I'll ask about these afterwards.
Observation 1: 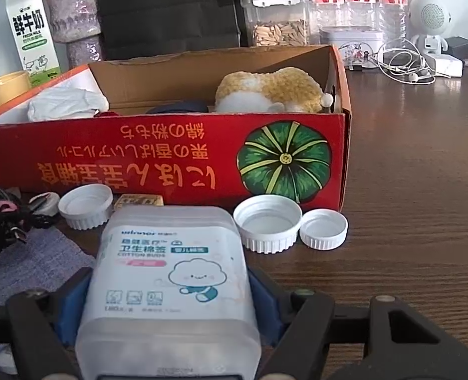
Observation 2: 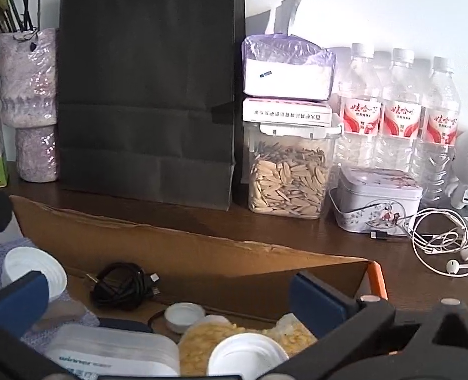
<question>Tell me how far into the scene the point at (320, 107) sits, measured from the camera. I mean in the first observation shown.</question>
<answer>340 millimetres</answer>
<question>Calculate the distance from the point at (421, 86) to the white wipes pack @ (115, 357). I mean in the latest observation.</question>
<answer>507 millimetres</answer>
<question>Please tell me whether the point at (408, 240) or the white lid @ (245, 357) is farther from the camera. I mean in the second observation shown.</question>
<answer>the point at (408, 240)</answer>
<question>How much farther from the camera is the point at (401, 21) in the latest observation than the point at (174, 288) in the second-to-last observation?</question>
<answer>354 millimetres</answer>
